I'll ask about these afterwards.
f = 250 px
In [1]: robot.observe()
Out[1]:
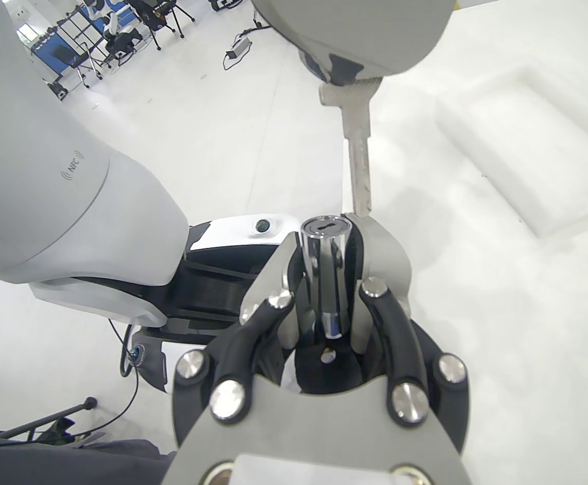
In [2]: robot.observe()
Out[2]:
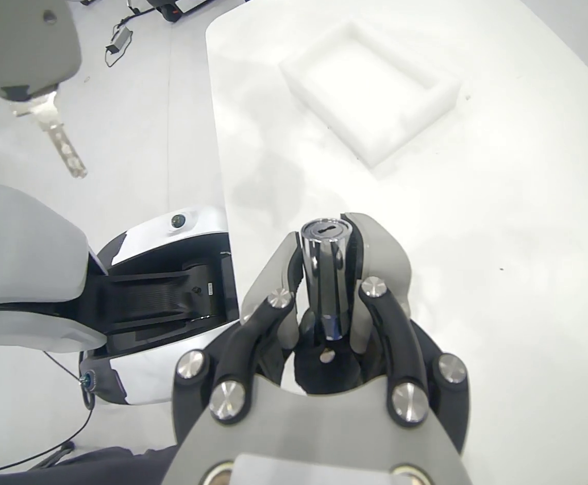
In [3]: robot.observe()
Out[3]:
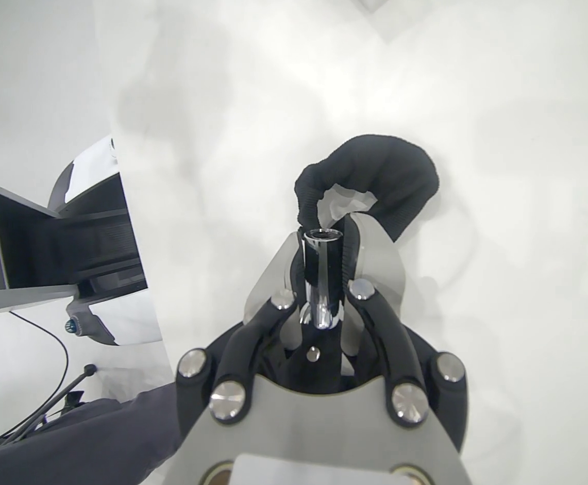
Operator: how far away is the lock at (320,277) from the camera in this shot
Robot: 11.0 centimeters
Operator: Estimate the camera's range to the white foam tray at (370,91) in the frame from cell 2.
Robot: 36.5 centimeters
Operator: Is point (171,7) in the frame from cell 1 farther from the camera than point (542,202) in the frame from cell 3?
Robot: yes
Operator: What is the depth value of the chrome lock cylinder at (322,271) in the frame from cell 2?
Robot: 10.2 centimeters
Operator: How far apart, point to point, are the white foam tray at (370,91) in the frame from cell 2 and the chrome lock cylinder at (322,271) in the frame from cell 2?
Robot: 37.8 centimeters
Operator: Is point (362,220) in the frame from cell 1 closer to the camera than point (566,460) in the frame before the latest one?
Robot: yes
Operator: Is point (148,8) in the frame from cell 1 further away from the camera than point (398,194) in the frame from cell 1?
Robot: yes
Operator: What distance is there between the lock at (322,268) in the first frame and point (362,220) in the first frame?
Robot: 3.0 centimeters
